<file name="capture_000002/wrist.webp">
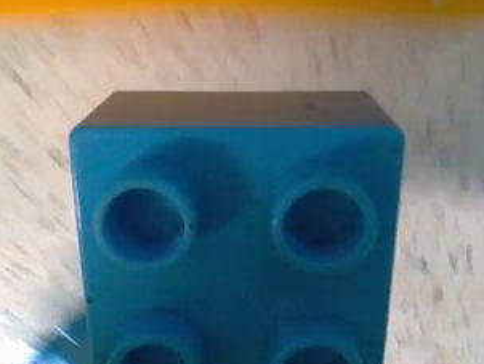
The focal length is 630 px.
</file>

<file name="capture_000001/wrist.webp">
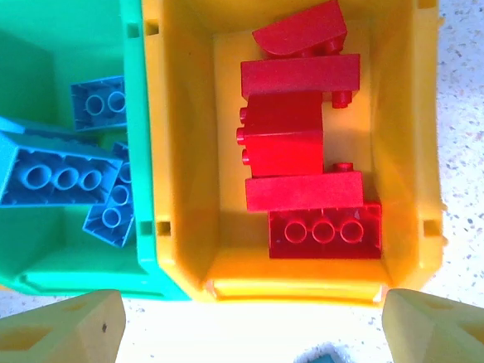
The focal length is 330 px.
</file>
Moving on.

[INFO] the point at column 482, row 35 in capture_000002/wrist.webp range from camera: 15cm.
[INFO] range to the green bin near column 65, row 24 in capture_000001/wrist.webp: 19cm.
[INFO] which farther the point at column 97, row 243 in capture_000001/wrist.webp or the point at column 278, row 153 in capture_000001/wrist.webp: The point at column 97, row 243 in capture_000001/wrist.webp.
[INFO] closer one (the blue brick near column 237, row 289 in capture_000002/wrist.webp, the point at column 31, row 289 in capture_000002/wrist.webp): The blue brick near column 237, row 289 in capture_000002/wrist.webp.
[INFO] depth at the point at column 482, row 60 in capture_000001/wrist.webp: 19cm.
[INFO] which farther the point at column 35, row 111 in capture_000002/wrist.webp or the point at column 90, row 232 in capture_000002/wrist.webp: The point at column 35, row 111 in capture_000002/wrist.webp.
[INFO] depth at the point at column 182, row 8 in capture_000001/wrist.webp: 16cm.
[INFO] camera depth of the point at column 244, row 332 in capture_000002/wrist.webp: 7cm.
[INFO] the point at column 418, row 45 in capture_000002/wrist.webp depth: 15cm.
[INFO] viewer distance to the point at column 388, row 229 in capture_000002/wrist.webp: 6cm.
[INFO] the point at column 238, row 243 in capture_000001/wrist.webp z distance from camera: 22cm.
